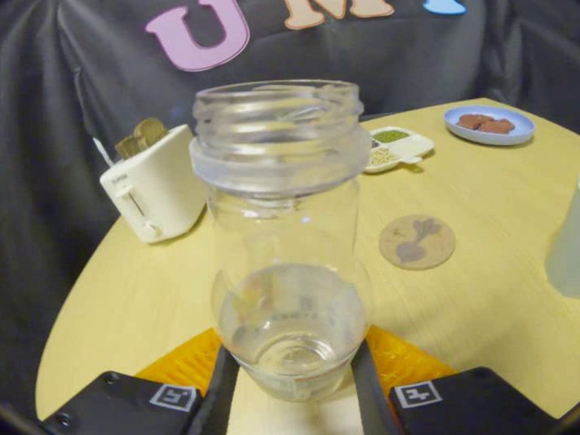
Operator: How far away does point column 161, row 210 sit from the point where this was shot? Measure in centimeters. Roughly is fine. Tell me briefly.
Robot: Approximately 36 cm.
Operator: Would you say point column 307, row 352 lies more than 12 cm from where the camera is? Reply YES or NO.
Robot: NO
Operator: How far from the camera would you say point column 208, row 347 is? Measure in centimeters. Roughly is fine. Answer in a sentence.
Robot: I'd estimate 11 cm.
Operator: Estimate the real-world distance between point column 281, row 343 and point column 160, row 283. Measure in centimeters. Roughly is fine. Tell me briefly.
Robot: Best guess: 28 cm.
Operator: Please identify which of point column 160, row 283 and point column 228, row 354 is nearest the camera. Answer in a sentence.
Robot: Point column 228, row 354 is closer.
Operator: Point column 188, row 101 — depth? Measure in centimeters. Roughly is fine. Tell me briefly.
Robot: Somewhere near 60 cm.
